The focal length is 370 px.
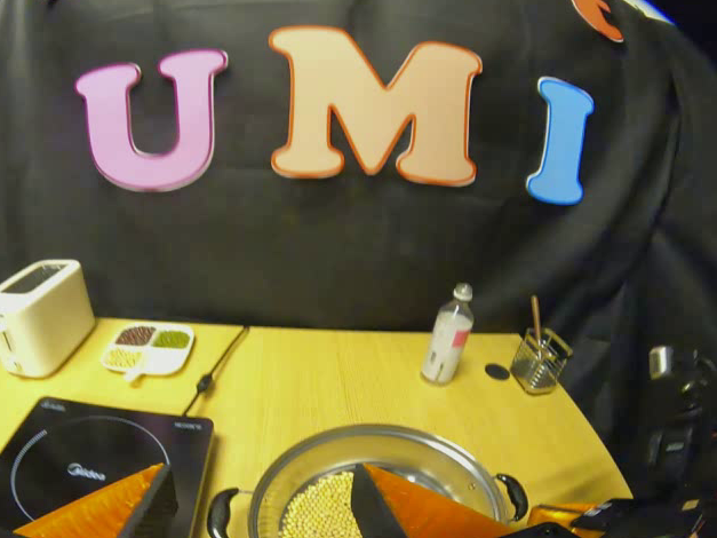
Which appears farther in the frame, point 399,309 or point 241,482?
point 399,309

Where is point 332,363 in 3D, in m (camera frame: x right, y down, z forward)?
(-0.042, 0.184, 0.613)

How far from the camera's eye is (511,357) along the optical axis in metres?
0.691

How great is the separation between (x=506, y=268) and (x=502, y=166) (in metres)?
0.222

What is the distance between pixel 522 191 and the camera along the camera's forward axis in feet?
2.038

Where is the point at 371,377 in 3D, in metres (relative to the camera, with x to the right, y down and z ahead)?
(0.026, 0.201, 0.586)

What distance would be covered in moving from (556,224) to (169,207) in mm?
710

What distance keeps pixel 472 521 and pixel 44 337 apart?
0.636 metres

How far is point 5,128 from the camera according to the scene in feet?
1.443

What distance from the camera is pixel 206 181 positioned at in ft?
1.846

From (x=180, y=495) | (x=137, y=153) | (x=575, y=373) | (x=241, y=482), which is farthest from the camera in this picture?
(x=575, y=373)

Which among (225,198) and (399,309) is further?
(399,309)

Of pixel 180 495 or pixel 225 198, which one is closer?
pixel 180 495

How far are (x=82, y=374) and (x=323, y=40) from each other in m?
0.729

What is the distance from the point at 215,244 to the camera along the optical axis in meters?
0.618

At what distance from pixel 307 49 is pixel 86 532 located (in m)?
0.632

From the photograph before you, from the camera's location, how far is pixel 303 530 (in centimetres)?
26.1

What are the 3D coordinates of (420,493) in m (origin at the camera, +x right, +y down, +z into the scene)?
(0.030, 0.096, 0.116)

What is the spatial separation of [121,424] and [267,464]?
0.191 m

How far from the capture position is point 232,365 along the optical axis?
563 mm

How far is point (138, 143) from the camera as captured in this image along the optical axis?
20.67 inches

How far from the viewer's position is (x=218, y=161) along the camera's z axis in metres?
0.551

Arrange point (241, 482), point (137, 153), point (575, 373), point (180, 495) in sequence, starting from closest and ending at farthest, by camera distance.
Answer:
point (180, 495)
point (241, 482)
point (137, 153)
point (575, 373)
